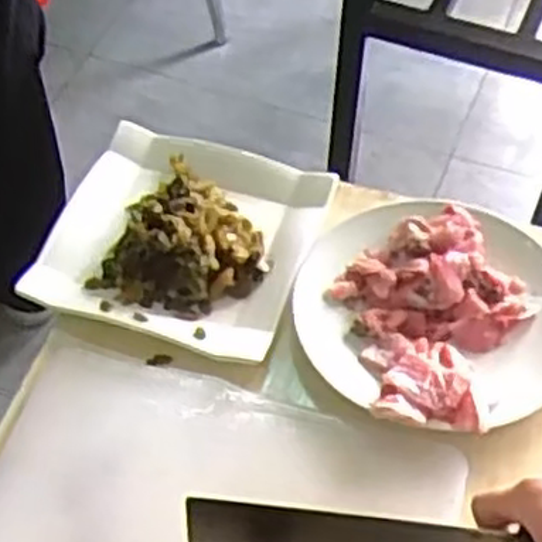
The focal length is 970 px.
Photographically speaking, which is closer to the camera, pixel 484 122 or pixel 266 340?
pixel 266 340

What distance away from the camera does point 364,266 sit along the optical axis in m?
0.764

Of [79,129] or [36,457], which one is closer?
[36,457]

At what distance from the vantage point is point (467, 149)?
2.006 metres

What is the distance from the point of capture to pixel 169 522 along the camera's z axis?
0.643 m

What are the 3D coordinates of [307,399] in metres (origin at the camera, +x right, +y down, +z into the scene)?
(0.026, 0.092, 0.695)

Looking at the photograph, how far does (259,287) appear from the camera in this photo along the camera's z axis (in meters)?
0.762

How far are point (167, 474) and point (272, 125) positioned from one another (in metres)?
1.448

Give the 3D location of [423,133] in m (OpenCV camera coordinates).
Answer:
(0.313, -0.280, 2.031)

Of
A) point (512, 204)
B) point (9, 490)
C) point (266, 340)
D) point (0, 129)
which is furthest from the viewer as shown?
point (512, 204)

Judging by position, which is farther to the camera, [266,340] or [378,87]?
[378,87]

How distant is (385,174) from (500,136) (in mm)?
250

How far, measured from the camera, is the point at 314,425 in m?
0.683

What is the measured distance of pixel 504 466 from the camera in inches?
26.46

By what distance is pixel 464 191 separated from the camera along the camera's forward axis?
190.7 cm

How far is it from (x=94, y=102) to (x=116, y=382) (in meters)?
1.466

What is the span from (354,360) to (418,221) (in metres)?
0.132

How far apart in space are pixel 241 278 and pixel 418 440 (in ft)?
0.625

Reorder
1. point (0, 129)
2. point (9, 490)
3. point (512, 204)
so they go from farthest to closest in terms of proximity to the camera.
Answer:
1. point (512, 204)
2. point (0, 129)
3. point (9, 490)

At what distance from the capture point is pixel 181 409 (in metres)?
0.690

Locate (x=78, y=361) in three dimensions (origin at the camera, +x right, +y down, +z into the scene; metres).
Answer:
(-0.144, 0.068, 0.722)

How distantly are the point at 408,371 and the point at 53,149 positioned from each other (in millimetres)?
833

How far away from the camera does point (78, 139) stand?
2.094 m
